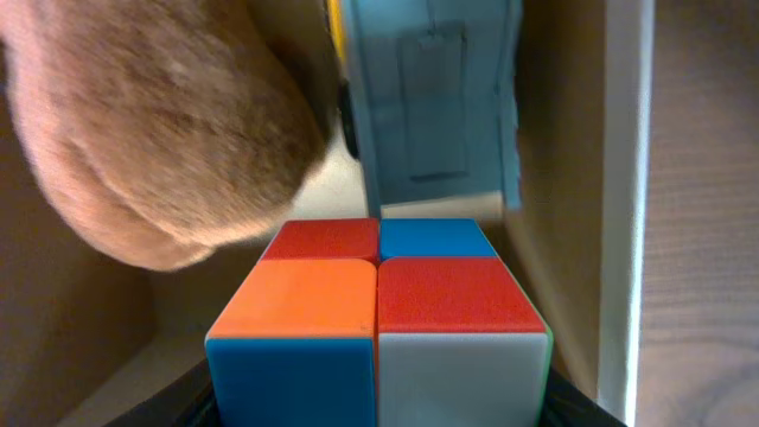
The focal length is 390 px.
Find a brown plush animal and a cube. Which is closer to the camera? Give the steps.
Brown plush animal: at (172, 138), depth ≈ 9.8 cm
Cube: at (465, 332), depth ≈ 5.7 cm
Comparison: 5.7 < 9.8
Answer: cube
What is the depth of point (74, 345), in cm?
14.9
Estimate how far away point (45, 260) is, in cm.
14.0
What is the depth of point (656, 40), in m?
0.167
